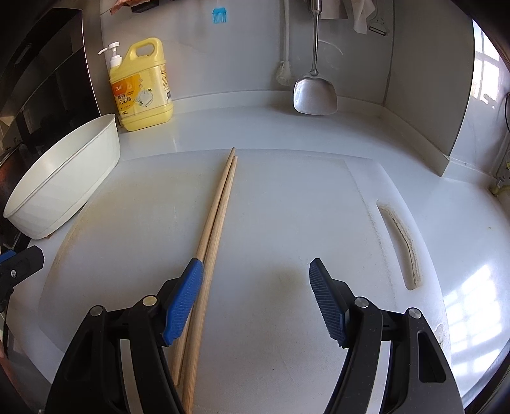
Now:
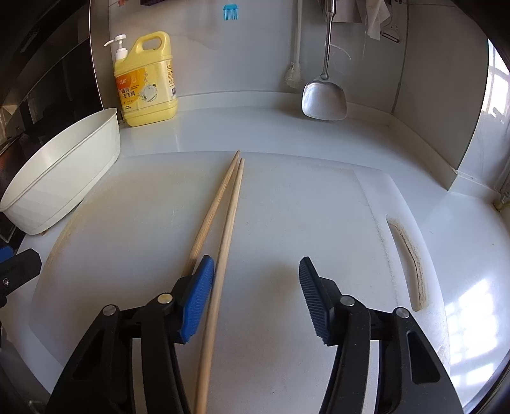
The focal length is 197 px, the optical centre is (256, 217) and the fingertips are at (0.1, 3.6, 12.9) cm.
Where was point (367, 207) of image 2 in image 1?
[357, 194]
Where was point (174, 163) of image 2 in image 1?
[173, 163]
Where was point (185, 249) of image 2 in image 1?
[189, 247]
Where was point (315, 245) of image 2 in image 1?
[309, 233]
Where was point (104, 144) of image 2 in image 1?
[104, 149]
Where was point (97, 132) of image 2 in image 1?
[97, 138]
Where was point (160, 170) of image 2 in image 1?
[160, 170]
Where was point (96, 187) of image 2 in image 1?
[98, 189]
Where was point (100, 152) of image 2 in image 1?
[101, 157]
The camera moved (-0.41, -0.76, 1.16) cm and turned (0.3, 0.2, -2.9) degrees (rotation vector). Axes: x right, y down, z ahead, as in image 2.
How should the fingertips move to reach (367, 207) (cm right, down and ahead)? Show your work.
Same point in image 1: (357, 194)
Lens distortion: too large to triangulate
Depth ≈ 16.8 cm
Right of the camera ≈ 10.7 cm
Down from the camera ≈ -1.0 cm
Offset = (right, down, depth) − fingertips = (10.7, -1.0, 16.8) − (0.1, 3.6, 12.9) = (10.6, -4.6, 3.9) cm
Between the fingers? no
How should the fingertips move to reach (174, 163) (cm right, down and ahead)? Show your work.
Same point in image 1: (173, 163)
Lens distortion: small
Without the rotation = (173, 163) rotated by (-0.3, -0.2, 2.9) degrees = (175, 160)
Shift in y = 160 − 163 = -3 px, too small to triangulate
Depth ≈ 21.5 cm
Right of the camera ≈ -9.8 cm
Down from the camera ≈ -6.5 cm
Offset = (right, down, depth) − fingertips = (-9.8, -6.5, 21.5) − (0.1, 3.6, 12.9) = (-9.9, -10.1, 8.6) cm
Between the fingers? no
